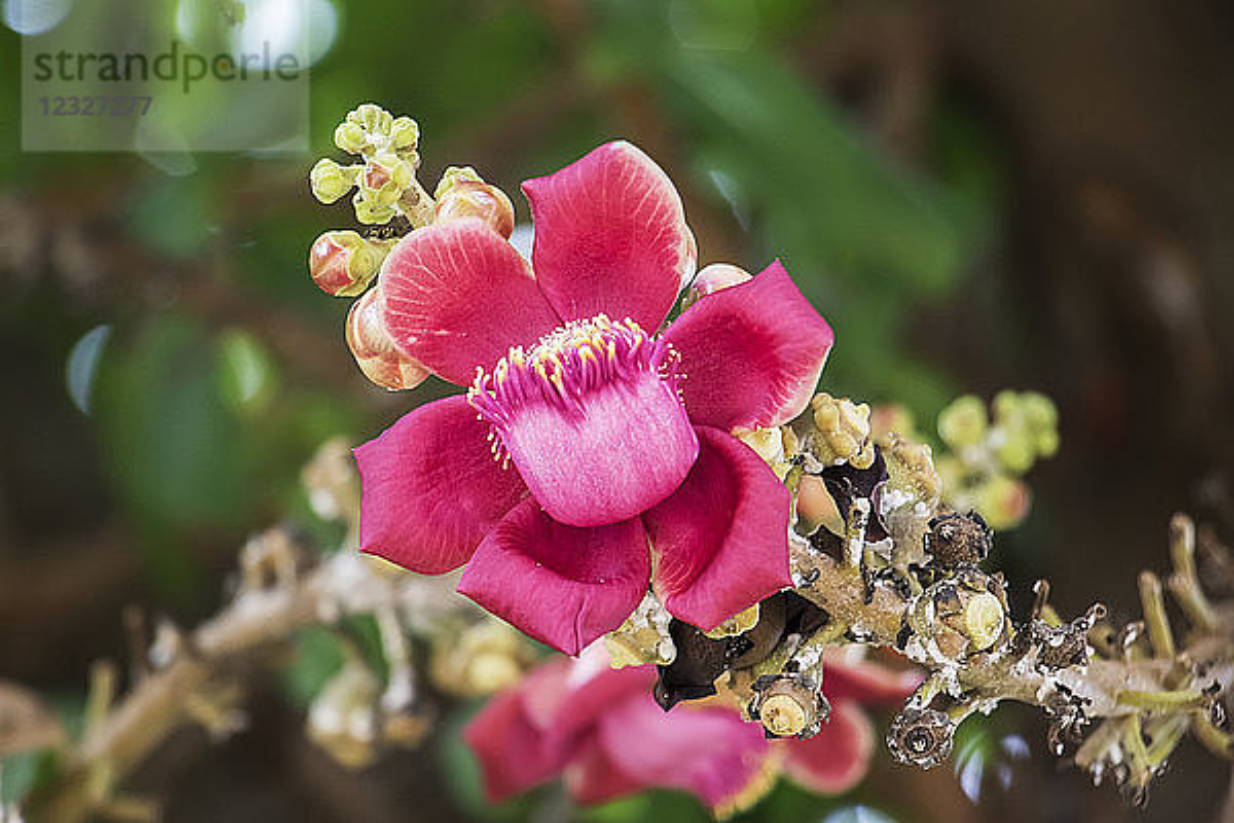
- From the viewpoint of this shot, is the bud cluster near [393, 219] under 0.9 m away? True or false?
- true
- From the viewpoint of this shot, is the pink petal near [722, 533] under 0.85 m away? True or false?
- true
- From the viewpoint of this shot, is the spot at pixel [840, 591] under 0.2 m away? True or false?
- false
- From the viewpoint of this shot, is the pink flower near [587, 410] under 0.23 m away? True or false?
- false
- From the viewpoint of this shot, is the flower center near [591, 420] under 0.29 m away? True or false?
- false
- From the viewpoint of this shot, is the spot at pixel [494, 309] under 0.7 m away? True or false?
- true
